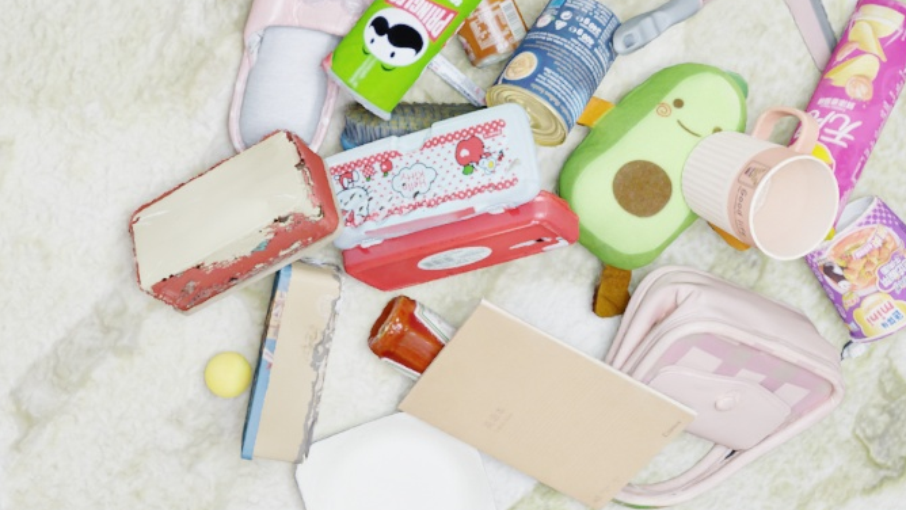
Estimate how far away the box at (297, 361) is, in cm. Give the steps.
Opposite edges: (311, 262), (272, 459)
Physical size across the view: about 17.2 cm
Apparent size = sqrt((311 - 272)^2 + (459 - 262)^2) = 201 px
Focal length: about 1240 px
Distance = focal length * physical size / apparent size = 1240 * 17.2 / 201 = 106.1 cm
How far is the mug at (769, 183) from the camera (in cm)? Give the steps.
Opposite edges: (681, 183), (838, 183)
Physical size across the view: about 12.6 cm
Apparent size = 838 - 681 = 157 px
Distance = focal length * physical size / apparent size = 1240 * 12.6 / 157 = 99.5 cm
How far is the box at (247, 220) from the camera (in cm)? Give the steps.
Opposite edges: (136, 280), (327, 174)
Physical size across the view: about 17.8 cm
Apparent size = sqrt((327 - 136)^2 + (280 - 174)^2) = 218 px
Distance = focal length * physical size / apparent size = 1240 * 17.8 / 218 = 101.2 cm
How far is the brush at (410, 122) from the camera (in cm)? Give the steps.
Opposite edges: (339, 142), (484, 105)
Physical size across the view: about 12.9 cm
Apparent size = sqrt((484 - 339)^2 + (142 - 105)^2) = 150 px
Distance = focal length * physical size / apparent size = 1240 * 12.9 / 150 = 106.6 cm
